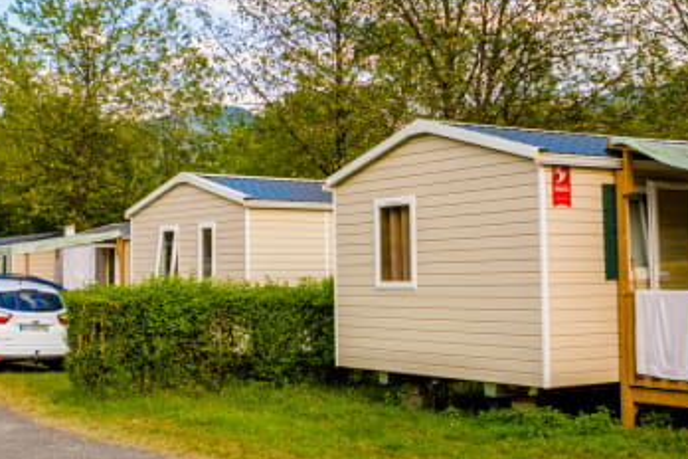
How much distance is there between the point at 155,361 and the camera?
13.9m

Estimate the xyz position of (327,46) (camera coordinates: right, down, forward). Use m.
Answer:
(-0.40, -4.33, 24.99)

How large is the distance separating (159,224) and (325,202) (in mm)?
3594

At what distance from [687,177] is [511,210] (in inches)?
91.0

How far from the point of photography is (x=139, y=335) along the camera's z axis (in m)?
13.9

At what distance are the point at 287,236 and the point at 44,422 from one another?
288 inches

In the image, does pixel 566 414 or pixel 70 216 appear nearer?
pixel 566 414

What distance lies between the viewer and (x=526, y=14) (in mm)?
23838

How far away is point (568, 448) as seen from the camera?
10.2 meters

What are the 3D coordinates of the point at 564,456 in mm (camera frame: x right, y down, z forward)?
(1967, 2020, 9920)

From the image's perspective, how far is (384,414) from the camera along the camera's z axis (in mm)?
12490

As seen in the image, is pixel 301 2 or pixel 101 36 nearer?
pixel 301 2

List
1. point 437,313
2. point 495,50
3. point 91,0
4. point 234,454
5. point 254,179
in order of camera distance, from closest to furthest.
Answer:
point 234,454
point 437,313
point 254,179
point 495,50
point 91,0

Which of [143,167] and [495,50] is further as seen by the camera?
[143,167]

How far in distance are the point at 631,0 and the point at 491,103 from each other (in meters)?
3.75

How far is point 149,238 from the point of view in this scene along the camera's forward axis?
21006 mm

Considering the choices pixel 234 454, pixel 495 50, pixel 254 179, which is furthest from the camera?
pixel 495 50

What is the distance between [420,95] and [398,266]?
455 inches

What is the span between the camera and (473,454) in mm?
10023

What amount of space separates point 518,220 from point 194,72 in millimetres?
19983

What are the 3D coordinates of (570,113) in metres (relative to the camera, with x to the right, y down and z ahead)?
(5.21, -2.69, 24.90)

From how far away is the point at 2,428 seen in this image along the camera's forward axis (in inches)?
457

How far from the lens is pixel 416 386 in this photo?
44.0 ft
